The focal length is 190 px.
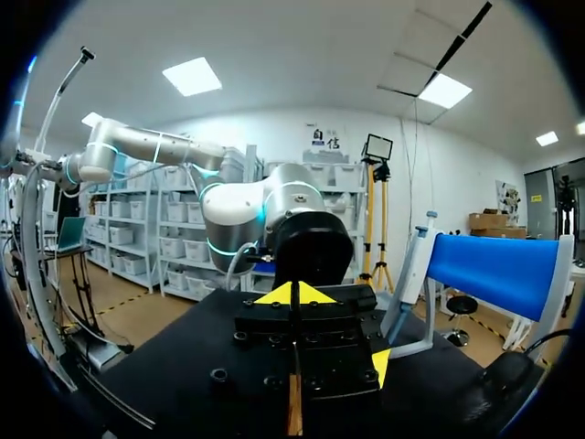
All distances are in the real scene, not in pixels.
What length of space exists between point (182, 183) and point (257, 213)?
207.3 centimetres

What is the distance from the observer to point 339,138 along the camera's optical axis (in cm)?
239.7

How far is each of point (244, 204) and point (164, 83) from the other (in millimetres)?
2581

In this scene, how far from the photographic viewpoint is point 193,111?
7.727 ft

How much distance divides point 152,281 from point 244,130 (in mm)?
2443

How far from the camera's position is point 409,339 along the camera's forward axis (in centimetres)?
33.2

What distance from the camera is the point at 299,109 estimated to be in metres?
2.444

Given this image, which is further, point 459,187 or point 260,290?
point 459,187

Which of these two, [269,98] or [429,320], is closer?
[429,320]

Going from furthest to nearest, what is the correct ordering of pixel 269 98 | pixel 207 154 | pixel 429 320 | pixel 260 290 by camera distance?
pixel 269 98, pixel 260 290, pixel 207 154, pixel 429 320

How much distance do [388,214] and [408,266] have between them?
226.2 centimetres

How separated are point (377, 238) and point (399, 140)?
1.456m

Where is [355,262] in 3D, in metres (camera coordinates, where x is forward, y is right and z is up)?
(2.170, 0.694, -0.573)

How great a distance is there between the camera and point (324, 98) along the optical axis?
7.222 ft

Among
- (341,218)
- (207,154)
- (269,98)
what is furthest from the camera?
(269,98)

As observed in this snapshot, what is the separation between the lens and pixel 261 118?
2.460 m

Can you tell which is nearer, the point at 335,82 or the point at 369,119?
the point at 335,82

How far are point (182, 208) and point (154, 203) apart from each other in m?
0.794

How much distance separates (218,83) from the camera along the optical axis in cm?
177.8

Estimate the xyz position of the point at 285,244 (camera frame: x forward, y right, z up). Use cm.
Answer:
(14.9, -0.9, -2.4)

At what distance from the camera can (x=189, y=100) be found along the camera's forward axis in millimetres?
2064

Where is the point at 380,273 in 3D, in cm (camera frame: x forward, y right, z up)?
(186.9, 90.5, -64.8)

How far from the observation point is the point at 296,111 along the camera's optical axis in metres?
2.444
